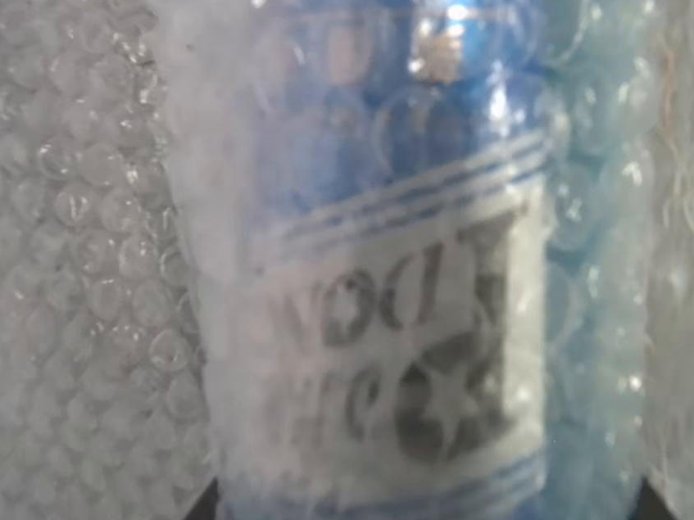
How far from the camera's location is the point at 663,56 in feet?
0.288

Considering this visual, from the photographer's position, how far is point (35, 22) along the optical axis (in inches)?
4.45

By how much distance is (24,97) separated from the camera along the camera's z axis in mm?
119

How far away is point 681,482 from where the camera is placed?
104 mm

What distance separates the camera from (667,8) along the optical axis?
0.086 m

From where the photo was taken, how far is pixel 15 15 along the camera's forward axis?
11.5 centimetres

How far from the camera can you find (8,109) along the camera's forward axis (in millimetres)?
122

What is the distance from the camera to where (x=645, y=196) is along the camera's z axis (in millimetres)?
94

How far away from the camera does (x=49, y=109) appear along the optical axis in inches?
4.63
